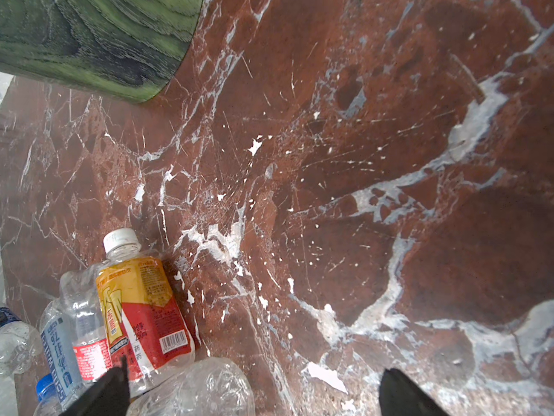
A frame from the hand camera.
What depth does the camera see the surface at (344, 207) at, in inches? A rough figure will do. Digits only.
7

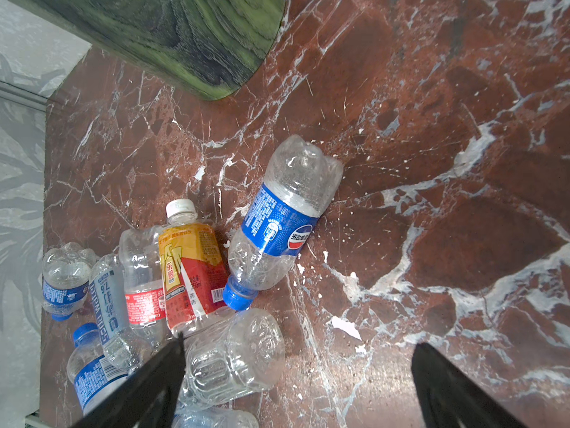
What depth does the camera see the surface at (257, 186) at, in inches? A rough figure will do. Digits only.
11

